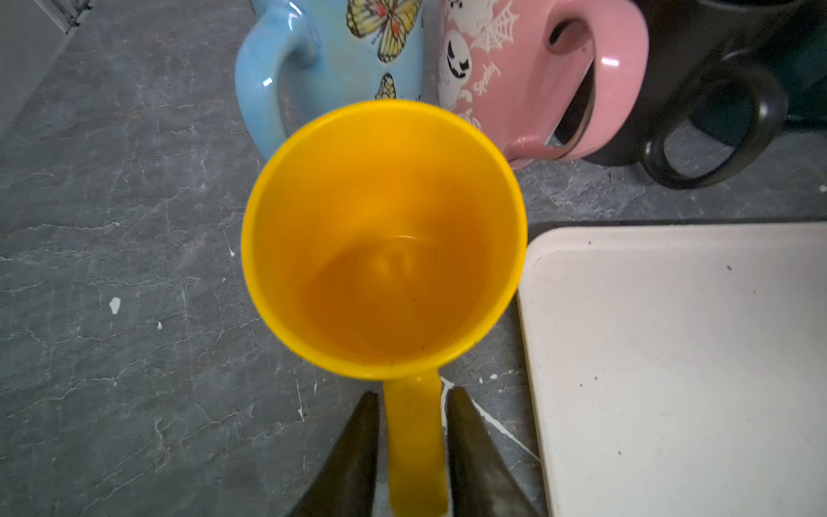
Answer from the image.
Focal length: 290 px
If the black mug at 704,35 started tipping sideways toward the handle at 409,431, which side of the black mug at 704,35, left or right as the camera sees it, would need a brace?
Left.

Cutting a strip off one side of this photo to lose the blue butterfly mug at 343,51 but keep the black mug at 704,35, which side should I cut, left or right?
Left.

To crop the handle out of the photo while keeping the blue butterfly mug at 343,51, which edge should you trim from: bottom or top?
Bottom.

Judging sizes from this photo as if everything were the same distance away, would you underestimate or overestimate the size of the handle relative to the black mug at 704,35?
Overestimate.

